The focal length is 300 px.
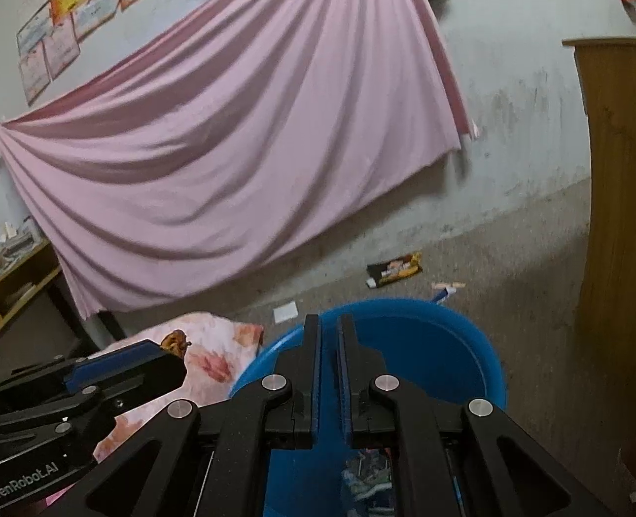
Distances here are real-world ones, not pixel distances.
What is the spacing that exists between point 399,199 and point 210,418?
1.148 meters

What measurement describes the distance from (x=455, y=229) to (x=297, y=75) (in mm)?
887

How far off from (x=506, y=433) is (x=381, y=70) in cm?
105.0

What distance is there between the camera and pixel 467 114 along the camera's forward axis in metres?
0.884

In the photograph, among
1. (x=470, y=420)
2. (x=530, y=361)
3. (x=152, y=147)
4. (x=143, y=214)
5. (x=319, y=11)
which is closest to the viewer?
(x=470, y=420)

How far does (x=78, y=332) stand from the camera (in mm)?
1247

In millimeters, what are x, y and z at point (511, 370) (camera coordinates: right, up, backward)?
(474, -283, -601)

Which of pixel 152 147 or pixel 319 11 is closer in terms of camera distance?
pixel 319 11

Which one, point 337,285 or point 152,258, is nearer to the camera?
point 152,258

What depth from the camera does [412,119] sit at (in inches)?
36.27

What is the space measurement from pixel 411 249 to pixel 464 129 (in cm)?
53.8

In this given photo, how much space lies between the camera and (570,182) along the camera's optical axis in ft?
3.740

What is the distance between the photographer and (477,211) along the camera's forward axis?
3.873ft

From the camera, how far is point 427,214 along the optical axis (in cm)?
116.8

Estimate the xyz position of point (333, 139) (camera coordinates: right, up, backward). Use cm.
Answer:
(5.0, 38.9, -93.9)

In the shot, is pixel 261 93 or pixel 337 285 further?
pixel 337 285

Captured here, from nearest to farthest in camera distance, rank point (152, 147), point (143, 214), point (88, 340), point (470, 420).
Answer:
1. point (470, 420)
2. point (152, 147)
3. point (143, 214)
4. point (88, 340)

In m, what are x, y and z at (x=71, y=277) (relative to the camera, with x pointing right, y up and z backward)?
(-1.084, -0.101, -1.008)

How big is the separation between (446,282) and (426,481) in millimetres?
1046

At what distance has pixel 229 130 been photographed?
932 millimetres

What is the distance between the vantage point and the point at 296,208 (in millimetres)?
1016

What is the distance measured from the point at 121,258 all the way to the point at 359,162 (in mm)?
973

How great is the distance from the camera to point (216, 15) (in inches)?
29.15
